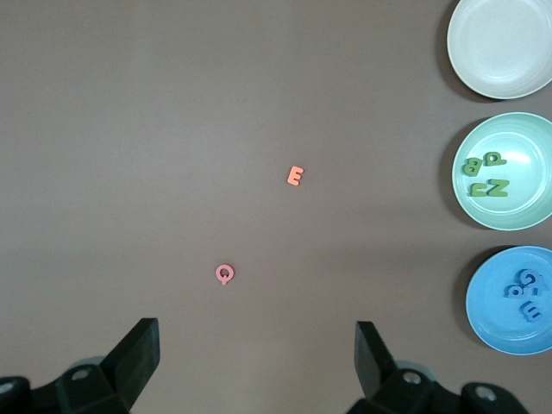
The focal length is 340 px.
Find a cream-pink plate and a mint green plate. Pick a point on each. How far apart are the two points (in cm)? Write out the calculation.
Cream-pink plate: pixel (504, 47), depth ≈ 55.8 cm
Mint green plate: pixel (518, 129), depth ≈ 56.4 cm
Gap in the image plane ≈ 13.9 cm
Depth gap = 56.4 - 55.8 = 0.6 cm
Distance = √(gap in the image plane² + depth gap²) = √(13.9² + 0.6²) = 13.9 cm
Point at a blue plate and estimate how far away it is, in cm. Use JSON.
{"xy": [486, 302], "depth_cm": 60.1}
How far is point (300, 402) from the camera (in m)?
0.65
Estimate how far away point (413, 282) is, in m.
0.61
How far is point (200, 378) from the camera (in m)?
0.65
